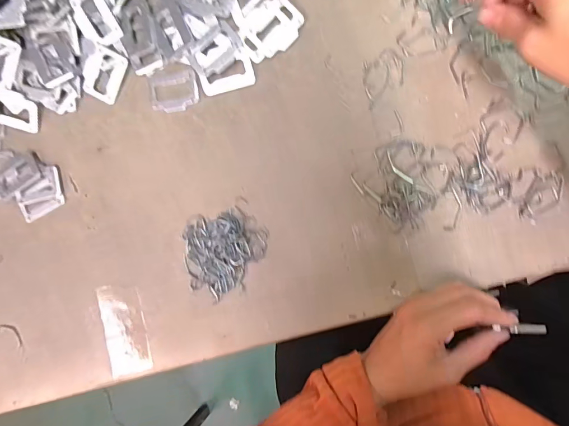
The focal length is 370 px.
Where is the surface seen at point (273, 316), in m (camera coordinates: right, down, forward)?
(-0.009, 0.099, 0.356)

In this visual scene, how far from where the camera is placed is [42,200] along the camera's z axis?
16.24 inches

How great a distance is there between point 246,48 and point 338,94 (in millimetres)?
100

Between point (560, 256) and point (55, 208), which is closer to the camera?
point (560, 256)

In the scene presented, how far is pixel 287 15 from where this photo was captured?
0.35 meters

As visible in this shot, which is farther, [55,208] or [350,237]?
[55,208]

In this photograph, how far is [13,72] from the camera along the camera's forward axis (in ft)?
1.35

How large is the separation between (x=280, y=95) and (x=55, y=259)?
0.953 ft

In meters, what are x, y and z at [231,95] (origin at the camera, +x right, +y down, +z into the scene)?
(-0.051, -0.115, 0.367)

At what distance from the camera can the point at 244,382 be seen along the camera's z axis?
1.23 metres

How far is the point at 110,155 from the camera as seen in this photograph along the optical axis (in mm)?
400

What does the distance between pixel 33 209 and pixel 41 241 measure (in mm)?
35

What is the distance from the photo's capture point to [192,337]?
0.37m

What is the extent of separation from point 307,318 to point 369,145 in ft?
0.57

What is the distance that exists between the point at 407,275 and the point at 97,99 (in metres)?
0.36

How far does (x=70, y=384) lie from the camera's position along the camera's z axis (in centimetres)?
40.5

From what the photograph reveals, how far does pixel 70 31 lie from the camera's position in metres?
0.40

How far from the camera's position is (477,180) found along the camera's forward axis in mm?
315

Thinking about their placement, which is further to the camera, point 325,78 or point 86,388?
point 86,388

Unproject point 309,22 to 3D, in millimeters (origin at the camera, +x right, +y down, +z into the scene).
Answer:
(25, -183, 352)

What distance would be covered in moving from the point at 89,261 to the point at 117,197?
7.3 centimetres
